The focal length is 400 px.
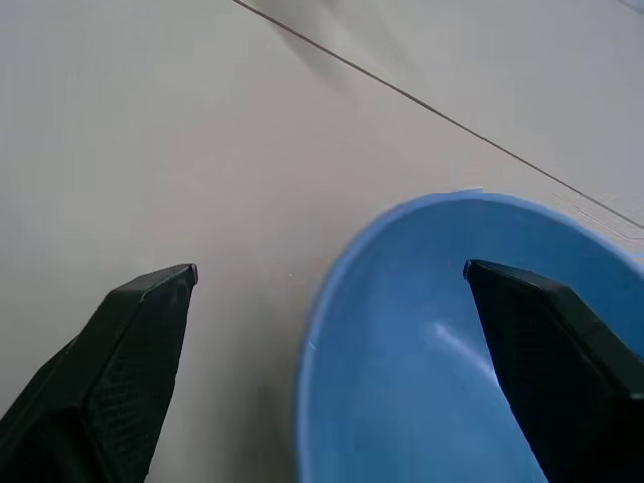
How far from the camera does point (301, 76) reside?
0.200 m

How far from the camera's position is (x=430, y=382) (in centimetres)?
14.4

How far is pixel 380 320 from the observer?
0.129 meters

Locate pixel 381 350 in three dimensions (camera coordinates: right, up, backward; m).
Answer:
(0.022, -0.036, -0.131)

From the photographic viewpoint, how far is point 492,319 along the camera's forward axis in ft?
0.298

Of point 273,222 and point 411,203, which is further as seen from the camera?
point 273,222

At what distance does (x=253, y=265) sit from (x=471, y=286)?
0.080 meters

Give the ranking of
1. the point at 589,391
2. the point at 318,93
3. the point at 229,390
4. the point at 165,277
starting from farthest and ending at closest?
the point at 318,93 → the point at 229,390 → the point at 165,277 → the point at 589,391

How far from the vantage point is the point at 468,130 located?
230mm

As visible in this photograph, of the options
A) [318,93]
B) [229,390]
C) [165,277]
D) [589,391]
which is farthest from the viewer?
[318,93]

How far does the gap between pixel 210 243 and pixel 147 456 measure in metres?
0.087

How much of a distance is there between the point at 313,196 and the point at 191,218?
0.053 meters

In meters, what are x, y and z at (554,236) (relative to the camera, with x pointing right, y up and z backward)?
(0.084, 0.001, -0.138)

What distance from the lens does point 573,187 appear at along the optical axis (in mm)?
244

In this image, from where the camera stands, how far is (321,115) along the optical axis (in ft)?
0.642

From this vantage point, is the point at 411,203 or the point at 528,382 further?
the point at 411,203

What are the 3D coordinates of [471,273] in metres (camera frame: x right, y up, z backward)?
(0.039, -0.008, -0.099)

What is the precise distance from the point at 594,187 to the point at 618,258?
0.459 ft

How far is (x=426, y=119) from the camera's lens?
221 millimetres

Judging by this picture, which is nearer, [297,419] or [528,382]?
[528,382]

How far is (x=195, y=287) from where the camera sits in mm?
137

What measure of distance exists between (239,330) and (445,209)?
0.075 meters

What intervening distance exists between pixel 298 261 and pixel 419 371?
61 mm
